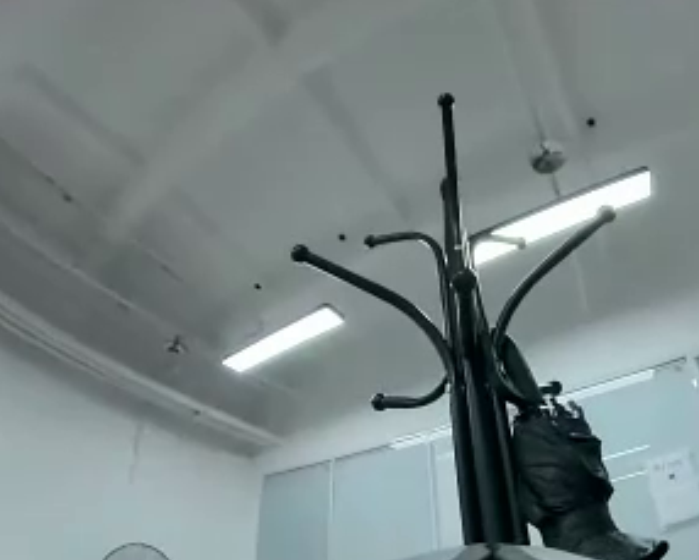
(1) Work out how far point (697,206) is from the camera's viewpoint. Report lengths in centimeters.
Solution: Estimated at 235 centimeters.
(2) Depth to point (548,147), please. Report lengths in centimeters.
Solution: About 171 centimeters from the camera.
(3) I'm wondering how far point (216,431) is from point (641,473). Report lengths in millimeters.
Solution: Close to 4219 millimeters.
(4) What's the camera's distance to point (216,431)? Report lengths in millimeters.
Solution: Depth: 4089 millimeters.
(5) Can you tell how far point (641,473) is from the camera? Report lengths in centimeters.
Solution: The depth is 169 centimeters.
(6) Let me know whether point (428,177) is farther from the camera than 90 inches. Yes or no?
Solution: Yes.
